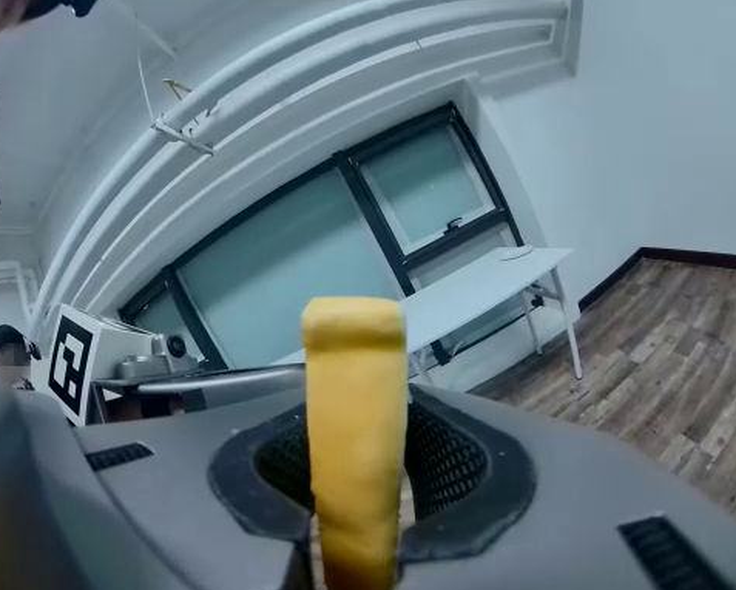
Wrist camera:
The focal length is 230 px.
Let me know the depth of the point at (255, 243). 163.7 centimeters
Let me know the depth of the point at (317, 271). 166.5 centimeters
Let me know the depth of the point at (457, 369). 154.9 centimeters
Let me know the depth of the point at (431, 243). 157.5 centimeters
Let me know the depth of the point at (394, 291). 167.4 centimeters
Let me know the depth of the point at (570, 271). 126.9 centimeters
